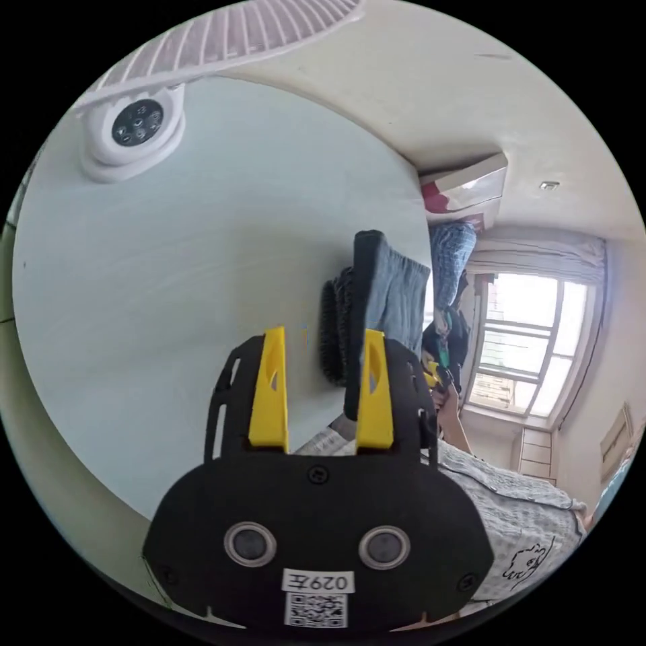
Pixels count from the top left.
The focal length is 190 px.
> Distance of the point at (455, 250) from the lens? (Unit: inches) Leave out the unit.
35.4
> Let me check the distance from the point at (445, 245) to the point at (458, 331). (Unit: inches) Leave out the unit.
20.3
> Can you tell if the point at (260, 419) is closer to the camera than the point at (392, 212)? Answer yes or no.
yes
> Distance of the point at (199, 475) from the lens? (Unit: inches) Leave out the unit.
1.6
